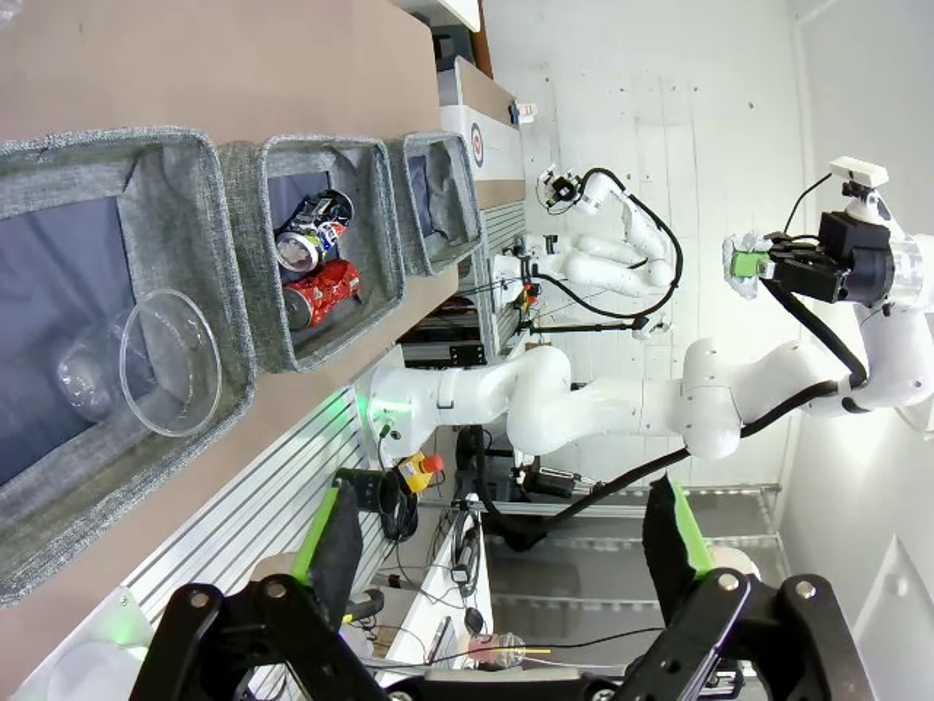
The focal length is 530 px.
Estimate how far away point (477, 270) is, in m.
2.101
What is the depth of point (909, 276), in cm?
40.1
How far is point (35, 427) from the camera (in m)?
0.268
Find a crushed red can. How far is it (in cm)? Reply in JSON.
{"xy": [315, 292], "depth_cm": 54.9}
